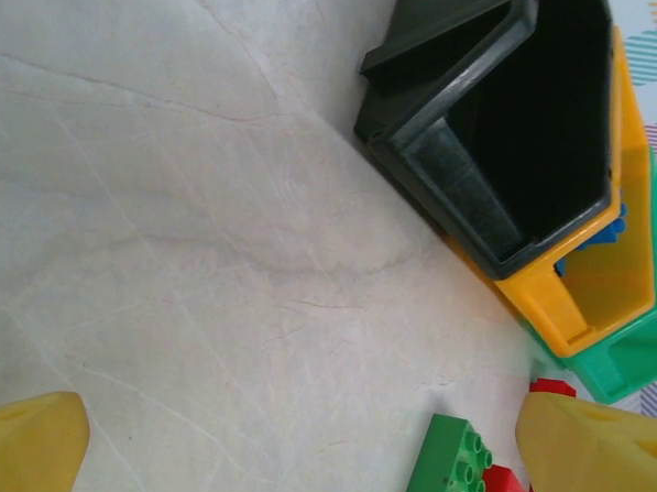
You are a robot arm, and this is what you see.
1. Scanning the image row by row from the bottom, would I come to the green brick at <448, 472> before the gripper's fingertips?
yep
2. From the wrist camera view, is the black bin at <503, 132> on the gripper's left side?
nope
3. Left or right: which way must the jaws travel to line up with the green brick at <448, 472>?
right
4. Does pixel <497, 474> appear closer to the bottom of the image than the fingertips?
yep
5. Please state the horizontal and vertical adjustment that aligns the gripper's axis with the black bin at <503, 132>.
12.9 cm right; 2.2 cm up
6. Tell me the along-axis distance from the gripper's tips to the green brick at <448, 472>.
7.0 cm
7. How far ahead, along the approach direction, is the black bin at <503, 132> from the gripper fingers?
20.8 cm
